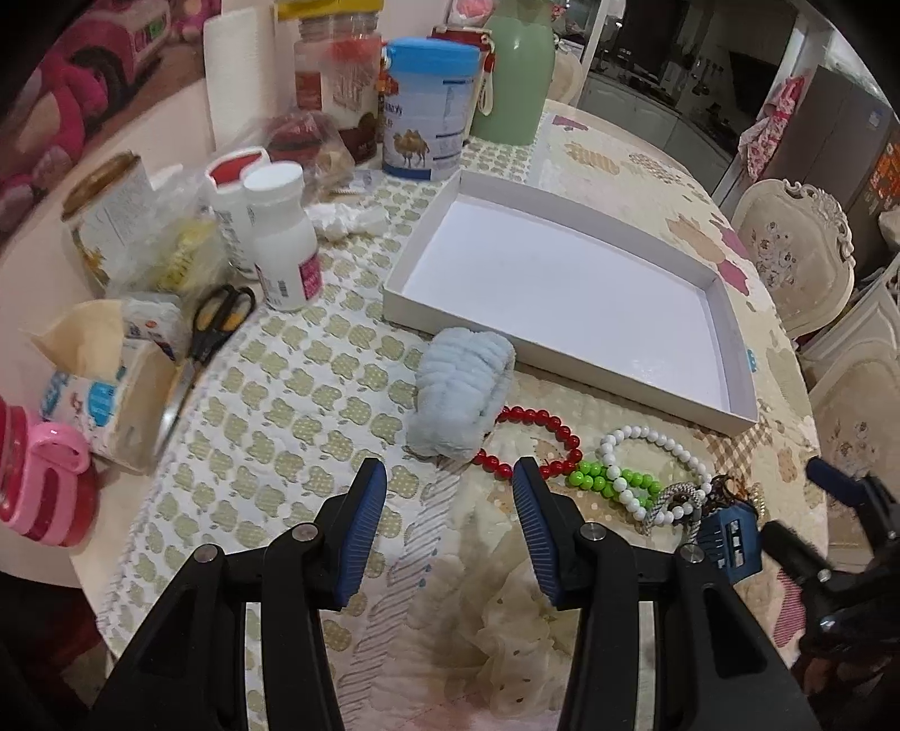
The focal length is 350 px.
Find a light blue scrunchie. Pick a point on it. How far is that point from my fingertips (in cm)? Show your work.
Where the fingertips would meet: pixel (449, 467), depth ≈ 13.1 cm
Light blue scrunchie: pixel (462, 393), depth ≈ 18.5 cm
Ahead = object depth - fingertip depth = 18.5 - 13.1 = 5.4 cm
Right of the fingertips ≈ 0.7 cm
Down from the fingertips ≈ -2.6 cm
Straight-line distance = √(ahead² + right² + down²) = √(5.4² + 0.7² + (-2.6)²) = 6.0 cm
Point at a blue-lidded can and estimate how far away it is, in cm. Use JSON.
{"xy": [427, 107], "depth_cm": 27.9}
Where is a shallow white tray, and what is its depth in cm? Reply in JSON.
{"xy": [737, 389], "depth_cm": 25.6}
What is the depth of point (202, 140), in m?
0.243
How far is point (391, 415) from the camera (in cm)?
21.6
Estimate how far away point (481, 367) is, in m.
0.198
